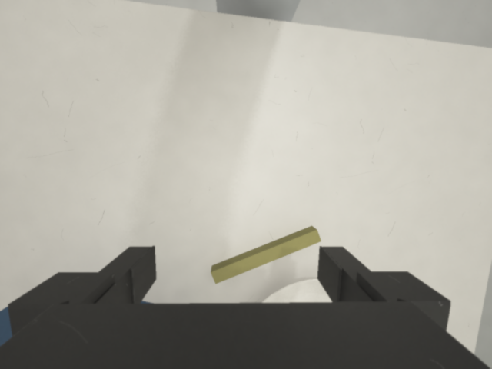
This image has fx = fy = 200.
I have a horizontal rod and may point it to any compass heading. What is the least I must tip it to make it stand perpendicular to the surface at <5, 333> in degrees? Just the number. 0
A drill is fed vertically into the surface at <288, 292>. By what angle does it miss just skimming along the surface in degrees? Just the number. 62
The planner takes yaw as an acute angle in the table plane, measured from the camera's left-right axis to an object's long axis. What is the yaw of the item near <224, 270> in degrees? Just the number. 21
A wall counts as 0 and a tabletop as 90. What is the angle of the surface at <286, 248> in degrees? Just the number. 90
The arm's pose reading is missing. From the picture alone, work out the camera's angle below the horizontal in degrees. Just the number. 83
